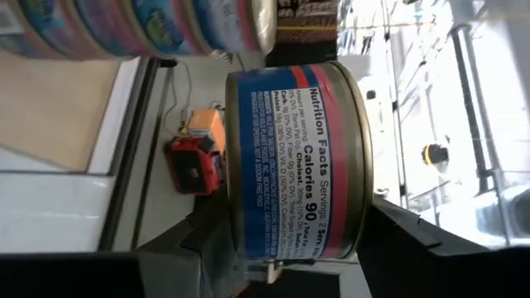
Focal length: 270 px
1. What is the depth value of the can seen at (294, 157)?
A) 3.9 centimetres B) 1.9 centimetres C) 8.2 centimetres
C
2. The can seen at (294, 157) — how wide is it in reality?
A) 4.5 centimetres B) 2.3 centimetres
A
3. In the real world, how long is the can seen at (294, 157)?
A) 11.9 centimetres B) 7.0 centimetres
B
